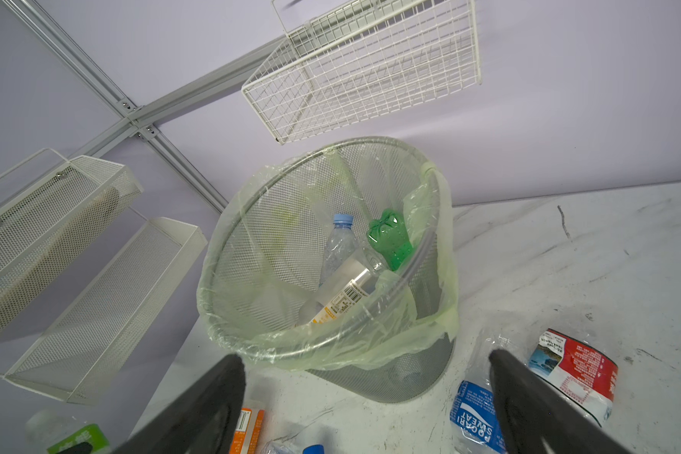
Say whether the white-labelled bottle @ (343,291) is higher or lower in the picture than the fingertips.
higher
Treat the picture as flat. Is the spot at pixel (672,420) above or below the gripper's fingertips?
below
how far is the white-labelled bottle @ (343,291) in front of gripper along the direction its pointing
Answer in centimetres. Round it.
18 cm
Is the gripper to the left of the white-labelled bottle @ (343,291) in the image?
no
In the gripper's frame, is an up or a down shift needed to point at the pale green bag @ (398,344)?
down
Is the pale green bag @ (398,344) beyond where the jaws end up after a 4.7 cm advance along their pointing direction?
yes
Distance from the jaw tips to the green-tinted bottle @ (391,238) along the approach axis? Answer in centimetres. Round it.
26 cm
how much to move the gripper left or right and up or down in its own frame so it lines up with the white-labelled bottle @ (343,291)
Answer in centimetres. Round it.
left by 3 cm, then down by 13 cm
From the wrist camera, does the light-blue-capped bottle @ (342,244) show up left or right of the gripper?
left
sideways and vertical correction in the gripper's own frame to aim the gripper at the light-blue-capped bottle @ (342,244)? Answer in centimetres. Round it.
left by 4 cm, then down by 14 cm
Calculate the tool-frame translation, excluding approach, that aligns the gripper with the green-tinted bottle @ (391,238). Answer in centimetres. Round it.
right by 4 cm, then down by 10 cm
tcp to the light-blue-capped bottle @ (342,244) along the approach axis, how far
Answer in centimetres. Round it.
30 cm
